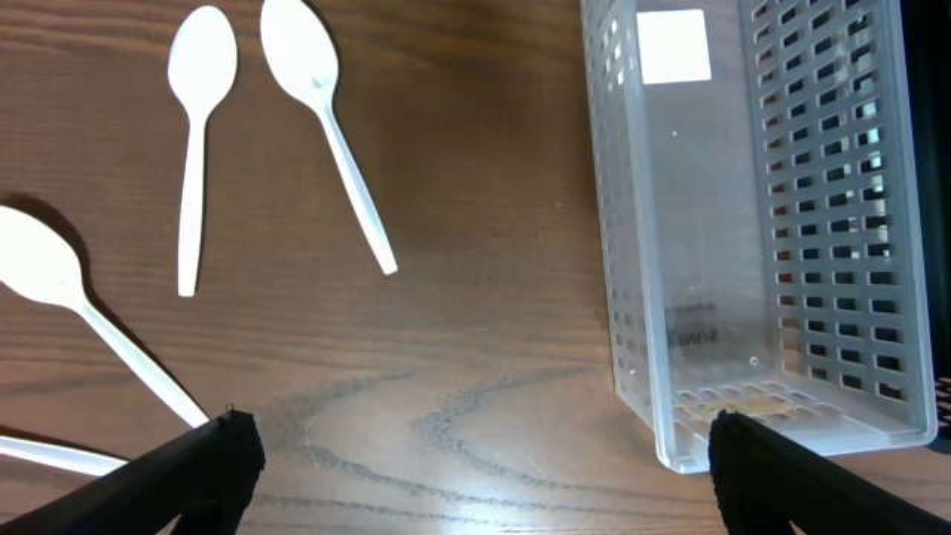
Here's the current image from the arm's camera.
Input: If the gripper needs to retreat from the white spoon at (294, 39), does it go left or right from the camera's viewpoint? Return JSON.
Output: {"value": "right"}
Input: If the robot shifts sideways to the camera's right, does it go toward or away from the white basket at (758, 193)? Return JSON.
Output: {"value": "toward"}
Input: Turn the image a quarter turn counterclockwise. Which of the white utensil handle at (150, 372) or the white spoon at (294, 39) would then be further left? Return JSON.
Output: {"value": "the white spoon"}
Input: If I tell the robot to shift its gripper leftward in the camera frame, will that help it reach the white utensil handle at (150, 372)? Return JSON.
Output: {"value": "yes"}
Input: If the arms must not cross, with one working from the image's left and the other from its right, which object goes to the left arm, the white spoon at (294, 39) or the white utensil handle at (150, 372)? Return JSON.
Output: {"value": "the white utensil handle"}
